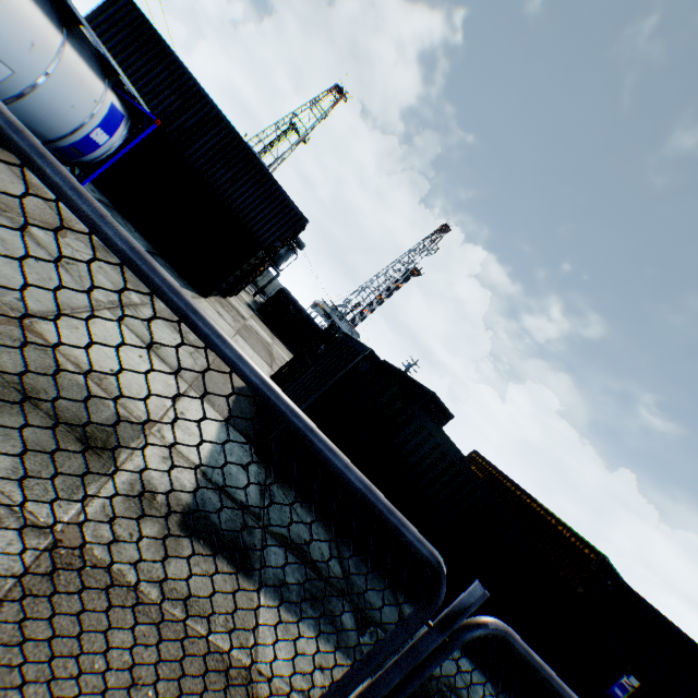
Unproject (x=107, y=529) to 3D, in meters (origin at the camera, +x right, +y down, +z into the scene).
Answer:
(-2.03, 1.51, 2.93)

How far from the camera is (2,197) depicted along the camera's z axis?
573cm

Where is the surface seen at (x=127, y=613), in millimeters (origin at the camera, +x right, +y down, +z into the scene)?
(-1628, 1940, 2561)

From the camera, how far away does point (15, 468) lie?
8.73 feet

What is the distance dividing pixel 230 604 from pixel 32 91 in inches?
359

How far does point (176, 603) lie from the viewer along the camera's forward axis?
116 inches

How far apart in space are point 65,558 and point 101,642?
0.62 meters

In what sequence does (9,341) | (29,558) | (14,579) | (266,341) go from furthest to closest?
(266,341)
(9,341)
(29,558)
(14,579)

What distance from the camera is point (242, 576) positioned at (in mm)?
3883

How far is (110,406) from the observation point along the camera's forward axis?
414 cm

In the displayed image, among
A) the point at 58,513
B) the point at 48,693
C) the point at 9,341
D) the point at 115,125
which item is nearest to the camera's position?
the point at 48,693

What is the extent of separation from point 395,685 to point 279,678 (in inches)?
103

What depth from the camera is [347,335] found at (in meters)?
8.93

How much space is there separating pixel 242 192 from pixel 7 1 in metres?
12.6

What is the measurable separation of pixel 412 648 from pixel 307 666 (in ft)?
10.5

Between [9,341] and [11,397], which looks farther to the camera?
[9,341]

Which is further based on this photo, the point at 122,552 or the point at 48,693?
the point at 122,552

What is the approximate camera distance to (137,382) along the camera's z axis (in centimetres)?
504

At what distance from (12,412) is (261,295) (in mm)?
51514

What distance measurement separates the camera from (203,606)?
10.4 feet

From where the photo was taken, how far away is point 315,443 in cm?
117

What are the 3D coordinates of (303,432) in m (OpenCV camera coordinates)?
(-0.15, 0.28, 1.16)

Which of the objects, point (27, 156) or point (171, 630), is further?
point (171, 630)
